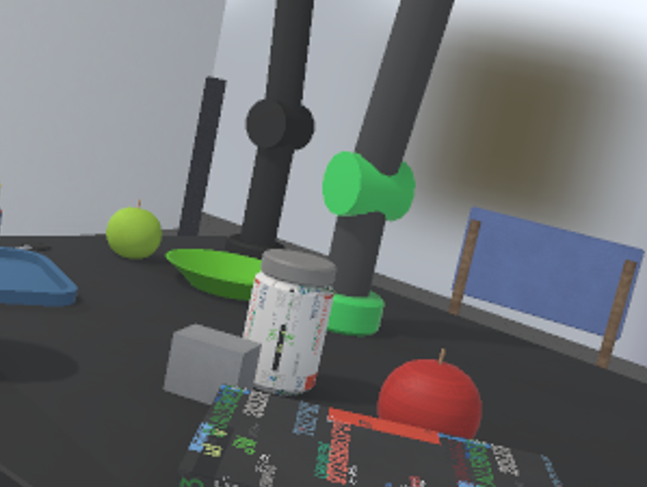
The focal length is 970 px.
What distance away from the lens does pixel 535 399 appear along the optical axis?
861 mm

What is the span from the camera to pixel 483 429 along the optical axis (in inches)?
29.43

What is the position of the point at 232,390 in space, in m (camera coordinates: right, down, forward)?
(-0.058, 0.093, 0.613)

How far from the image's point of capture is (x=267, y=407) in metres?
0.595

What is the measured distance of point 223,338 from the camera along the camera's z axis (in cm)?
68.7

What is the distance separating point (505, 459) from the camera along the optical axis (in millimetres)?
595

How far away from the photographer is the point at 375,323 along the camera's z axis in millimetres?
956

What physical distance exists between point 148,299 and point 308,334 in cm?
25.2

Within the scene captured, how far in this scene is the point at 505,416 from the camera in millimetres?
792

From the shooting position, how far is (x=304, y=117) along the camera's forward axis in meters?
1.116

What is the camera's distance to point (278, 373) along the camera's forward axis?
71.6 centimetres

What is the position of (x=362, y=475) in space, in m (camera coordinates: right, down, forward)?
(0.021, 0.125, 0.523)

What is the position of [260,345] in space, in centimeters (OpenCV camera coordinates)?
(-4.5, 7.3, 69.3)
